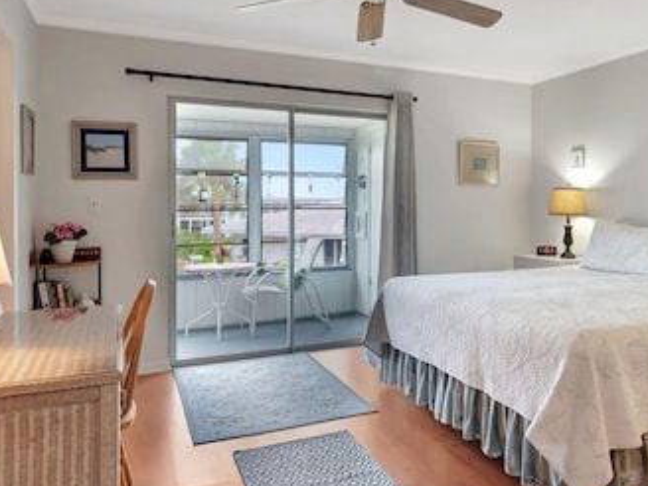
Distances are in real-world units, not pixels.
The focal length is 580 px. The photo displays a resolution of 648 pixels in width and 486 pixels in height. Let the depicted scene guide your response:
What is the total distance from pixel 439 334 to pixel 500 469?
0.73m

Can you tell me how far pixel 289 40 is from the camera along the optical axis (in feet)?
15.1

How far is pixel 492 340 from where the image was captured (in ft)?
8.77

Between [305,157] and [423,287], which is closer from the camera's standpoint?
[423,287]

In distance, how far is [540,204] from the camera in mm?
5569

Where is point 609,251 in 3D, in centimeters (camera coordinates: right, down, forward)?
(215, 7, 411)

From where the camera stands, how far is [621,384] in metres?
2.19

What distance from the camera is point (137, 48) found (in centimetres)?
448

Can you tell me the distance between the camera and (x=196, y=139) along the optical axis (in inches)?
187

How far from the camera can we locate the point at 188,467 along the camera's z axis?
3.00m

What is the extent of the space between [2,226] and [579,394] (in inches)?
112

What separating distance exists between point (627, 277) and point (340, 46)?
2.83 m

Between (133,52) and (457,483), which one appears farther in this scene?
(133,52)

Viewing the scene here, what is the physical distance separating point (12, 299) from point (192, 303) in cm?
166

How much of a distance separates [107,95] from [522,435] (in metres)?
3.63

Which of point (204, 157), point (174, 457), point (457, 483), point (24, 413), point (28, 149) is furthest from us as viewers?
point (204, 157)

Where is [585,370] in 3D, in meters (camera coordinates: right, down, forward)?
(1.02, 0.49, 2.17)

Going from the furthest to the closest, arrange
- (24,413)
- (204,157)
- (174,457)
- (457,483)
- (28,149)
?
(204,157)
(28,149)
(174,457)
(457,483)
(24,413)

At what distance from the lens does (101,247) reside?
14.8ft

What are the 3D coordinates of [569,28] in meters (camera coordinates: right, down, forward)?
(1.80, -1.57, 3.93)

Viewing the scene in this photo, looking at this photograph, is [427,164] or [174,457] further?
[427,164]

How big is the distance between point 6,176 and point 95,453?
6.78ft

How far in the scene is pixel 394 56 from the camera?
494 centimetres
